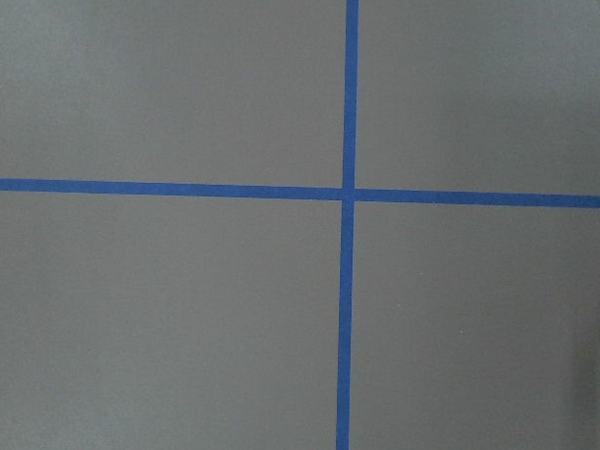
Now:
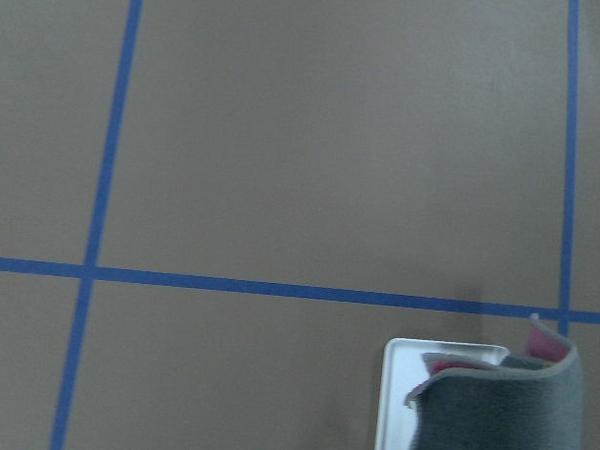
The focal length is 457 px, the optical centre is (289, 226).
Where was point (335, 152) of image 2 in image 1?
[582, 53]
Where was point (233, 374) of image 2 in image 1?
[499, 285]
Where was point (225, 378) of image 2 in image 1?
[491, 290]
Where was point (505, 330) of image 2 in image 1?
out of view
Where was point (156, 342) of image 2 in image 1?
[420, 257]
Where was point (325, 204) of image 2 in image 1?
[577, 109]
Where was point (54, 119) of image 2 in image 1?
[299, 49]
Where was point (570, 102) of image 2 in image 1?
out of view
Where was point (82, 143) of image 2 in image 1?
[329, 70]
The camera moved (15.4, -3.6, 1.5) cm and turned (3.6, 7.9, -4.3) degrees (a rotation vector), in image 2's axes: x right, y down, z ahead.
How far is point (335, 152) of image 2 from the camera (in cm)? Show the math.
In image 1: (582, 53)
Lens distortion: small
Without the rotation = (582, 53) rotated by (-3.6, -7.9, 4.3) degrees = (505, 114)
Disparity in x = 505 - 335 = 170 px
Pixels from centre = 505 - 289 = 216 px
Depth = (focal length · move right - pixels from centre · move ahead) / disparity = (457 · 15.4 - 216 · 1.5) / 170 = (7037.8 - 324) / 170 = 6713.8 / 170 = 39.5 cm
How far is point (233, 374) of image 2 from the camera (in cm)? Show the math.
In image 1: (499, 285)
Lens distortion: small
Without the rotation = (499, 285) rotated by (-3.6, -7.9, 4.3) degrees = (423, 323)
Disparity in x = 423 - 233 = 190 px
Pixels from centre = 423 - 289 = 134 px
Depth = (focal length · move right - pixels from centre · move ahead) / disparity = (457 · 15.4 - 134 · 1.5) / 190 = (7037.8 - 201) / 190 = 6836.8 / 190 = 36.0 cm
